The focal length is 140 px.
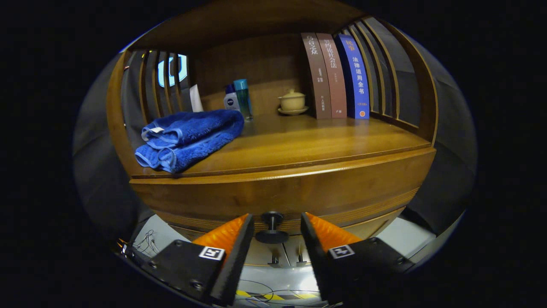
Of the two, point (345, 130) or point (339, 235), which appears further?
point (345, 130)

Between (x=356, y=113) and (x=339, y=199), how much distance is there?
0.789ft

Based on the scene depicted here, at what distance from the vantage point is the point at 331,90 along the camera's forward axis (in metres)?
0.26

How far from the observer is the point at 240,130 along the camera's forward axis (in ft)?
0.84

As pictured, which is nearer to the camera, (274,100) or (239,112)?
(239,112)

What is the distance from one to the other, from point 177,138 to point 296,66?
42.0 centimetres

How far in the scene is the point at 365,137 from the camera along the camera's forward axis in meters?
0.17

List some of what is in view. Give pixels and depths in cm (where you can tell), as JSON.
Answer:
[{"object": "wooden cabinet", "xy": [282, 192], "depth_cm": 13.0}, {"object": "small dark round knob", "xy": [272, 226]}, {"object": "desk", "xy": [307, 141], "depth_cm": 18.1}, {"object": "saucer", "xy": [293, 112], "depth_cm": 34.6}]

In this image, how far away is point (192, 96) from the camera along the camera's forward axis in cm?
32.2

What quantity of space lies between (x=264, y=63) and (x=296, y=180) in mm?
445

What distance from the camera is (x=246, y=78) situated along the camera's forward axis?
38.0 centimetres

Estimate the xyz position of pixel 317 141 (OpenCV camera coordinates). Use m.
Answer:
(0.053, -0.028, 0.176)

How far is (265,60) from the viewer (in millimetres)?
345

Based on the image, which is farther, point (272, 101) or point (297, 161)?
point (272, 101)

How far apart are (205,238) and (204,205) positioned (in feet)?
0.23

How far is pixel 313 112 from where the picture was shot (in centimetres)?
32.5

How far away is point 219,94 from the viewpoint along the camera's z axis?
406mm

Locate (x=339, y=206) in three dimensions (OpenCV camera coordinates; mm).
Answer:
(73, 61, 140)
